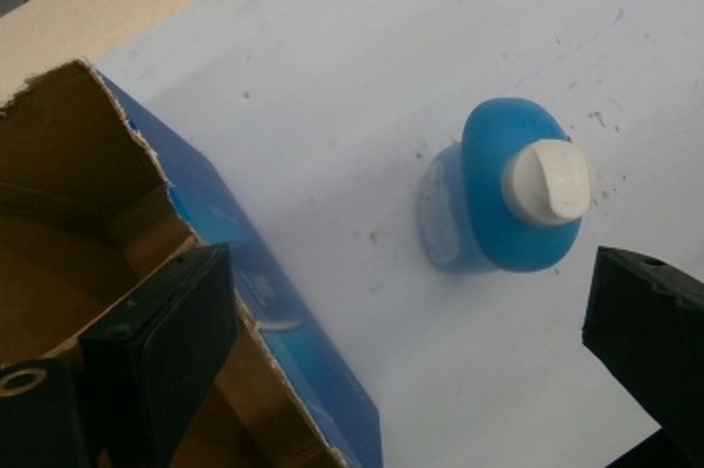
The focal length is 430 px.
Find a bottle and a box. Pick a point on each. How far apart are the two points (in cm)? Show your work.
Bottle: pixel (510, 185), depth ≈ 16.3 cm
Box: pixel (75, 227), depth ≈ 29.2 cm
Gap across the image ≈ 25.6 cm
Depth gap = 29.2 − 16.3 = 12.9 cm
Total distance = √(gap across the image² + depth gap²) = √(25.6² + 12.9²) = 28.7 cm
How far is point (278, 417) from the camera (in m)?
0.333
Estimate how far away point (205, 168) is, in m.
0.302
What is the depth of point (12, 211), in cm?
23.8
